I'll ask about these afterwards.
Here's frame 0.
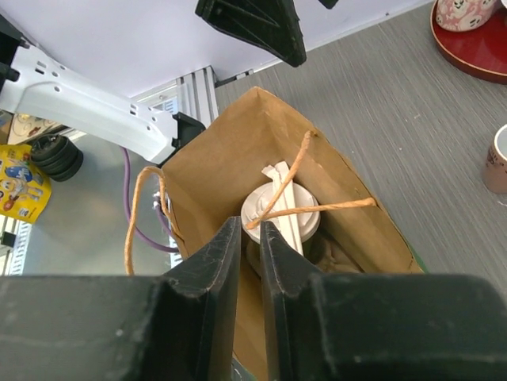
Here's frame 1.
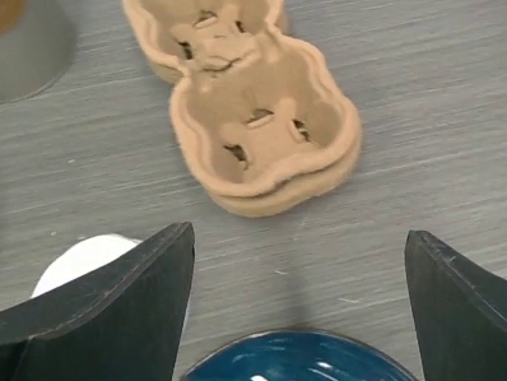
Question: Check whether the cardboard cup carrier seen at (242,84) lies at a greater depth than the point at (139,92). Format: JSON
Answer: {"answer": false}

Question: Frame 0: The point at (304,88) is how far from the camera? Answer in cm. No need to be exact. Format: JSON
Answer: {"answer_cm": 61}

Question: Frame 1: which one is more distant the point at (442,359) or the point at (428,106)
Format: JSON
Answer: {"answer": "point at (428,106)"}

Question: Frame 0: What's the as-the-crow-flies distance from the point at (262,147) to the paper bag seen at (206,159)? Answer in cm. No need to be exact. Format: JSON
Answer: {"answer_cm": 7}

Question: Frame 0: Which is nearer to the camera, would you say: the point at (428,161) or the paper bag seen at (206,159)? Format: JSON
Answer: {"answer": "paper bag seen at (206,159)"}

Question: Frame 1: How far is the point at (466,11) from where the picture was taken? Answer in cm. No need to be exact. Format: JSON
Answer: {"answer_cm": 39}

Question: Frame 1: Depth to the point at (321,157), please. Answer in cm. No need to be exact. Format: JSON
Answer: {"answer_cm": 28}

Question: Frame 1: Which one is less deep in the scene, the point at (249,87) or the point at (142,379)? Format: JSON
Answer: {"answer": "point at (142,379)"}

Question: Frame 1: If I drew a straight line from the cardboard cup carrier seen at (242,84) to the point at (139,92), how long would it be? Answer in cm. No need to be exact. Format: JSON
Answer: {"answer_cm": 11}

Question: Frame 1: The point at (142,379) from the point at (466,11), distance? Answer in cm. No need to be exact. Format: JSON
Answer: {"answer_cm": 40}

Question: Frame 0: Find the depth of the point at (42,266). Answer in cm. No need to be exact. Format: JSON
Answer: {"answer_cm": 61}

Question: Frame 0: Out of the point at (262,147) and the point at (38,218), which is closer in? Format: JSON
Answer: {"answer": "point at (262,147)"}

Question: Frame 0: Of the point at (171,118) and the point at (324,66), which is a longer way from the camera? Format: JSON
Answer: {"answer": "point at (324,66)"}

